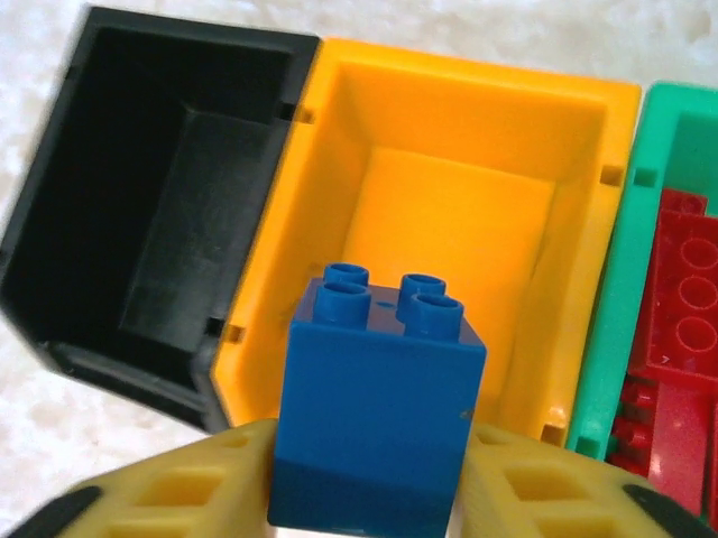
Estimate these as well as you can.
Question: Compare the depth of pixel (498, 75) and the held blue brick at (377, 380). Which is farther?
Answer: pixel (498, 75)

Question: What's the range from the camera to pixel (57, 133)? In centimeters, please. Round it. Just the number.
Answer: 20

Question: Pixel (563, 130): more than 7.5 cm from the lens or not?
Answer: yes

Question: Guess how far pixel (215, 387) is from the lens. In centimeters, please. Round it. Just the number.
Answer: 17

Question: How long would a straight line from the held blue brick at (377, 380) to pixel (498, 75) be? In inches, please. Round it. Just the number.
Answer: 5

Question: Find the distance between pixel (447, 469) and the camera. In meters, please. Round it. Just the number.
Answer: 0.07

